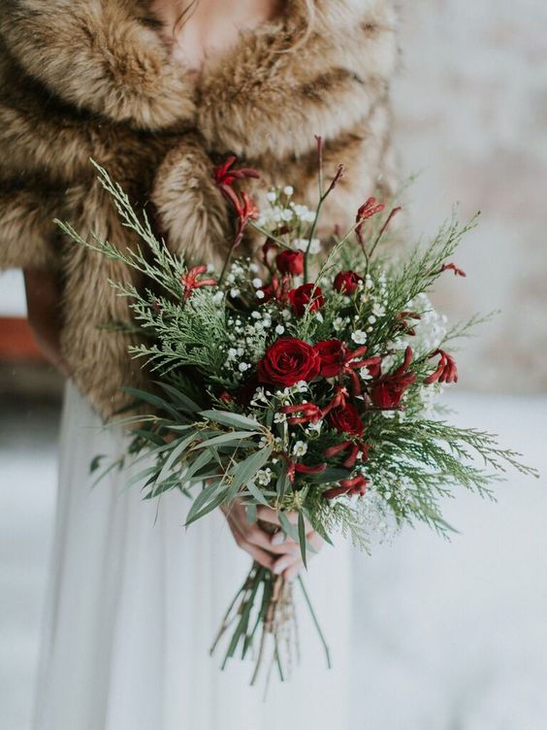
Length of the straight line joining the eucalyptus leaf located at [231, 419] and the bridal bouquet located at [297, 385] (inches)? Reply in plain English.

The distance from the eucalyptus leaf located at [231, 419] to the bridal bouquet located at [297, 385] is 2.5 inches.

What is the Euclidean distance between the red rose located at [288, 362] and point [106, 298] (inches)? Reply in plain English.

A straight line from the red rose located at [288, 362] to point [106, 298] would be 11.2 inches long.

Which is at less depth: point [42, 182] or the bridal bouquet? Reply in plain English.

Out of point [42, 182] and the bridal bouquet, closest to the camera is the bridal bouquet.

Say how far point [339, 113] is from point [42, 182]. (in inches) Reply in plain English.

The real-world distance between point [339, 113] and point [42, 182] is approximately 13.0 inches.

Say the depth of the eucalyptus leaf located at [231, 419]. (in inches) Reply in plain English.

The eucalyptus leaf located at [231, 419] sits 35.3 inches from the camera.

